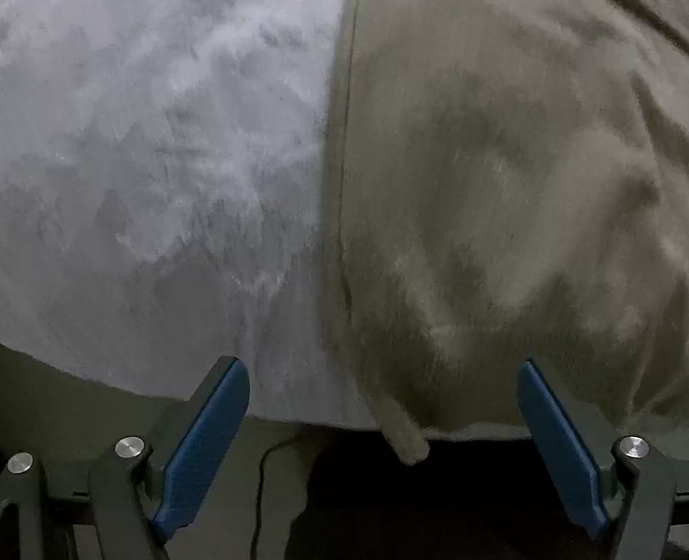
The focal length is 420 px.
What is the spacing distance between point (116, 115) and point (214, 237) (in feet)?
0.25

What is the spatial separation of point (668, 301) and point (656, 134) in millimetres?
107

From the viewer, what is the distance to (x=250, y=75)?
0.566 feet

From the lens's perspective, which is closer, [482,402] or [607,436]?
[607,436]

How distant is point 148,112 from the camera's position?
0.534ft

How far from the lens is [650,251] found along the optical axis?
0.578 ft

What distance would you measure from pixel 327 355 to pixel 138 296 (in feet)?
0.29

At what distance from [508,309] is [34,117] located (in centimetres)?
24.2

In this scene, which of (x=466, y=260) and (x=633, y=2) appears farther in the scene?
(x=633, y=2)

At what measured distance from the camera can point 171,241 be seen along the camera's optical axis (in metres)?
0.17

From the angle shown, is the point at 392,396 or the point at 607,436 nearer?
the point at 607,436

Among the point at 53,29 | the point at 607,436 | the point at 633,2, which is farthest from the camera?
the point at 633,2

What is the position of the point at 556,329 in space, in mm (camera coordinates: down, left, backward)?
(24, -94, -171)

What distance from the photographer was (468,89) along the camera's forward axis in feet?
0.57

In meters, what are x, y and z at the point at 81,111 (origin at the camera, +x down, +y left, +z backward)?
(-0.075, 0.125, -0.157)

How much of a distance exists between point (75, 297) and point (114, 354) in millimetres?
33

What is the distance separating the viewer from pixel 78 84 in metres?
0.16

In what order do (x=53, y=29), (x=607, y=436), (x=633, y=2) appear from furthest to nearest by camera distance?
(x=633, y=2) → (x=53, y=29) → (x=607, y=436)

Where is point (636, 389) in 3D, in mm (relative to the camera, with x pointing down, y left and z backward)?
(66, -162, -190)

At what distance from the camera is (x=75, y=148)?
157 millimetres

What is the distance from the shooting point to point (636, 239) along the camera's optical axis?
0.578 ft

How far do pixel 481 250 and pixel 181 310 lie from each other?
132 millimetres

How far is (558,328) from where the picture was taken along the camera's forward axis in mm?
171
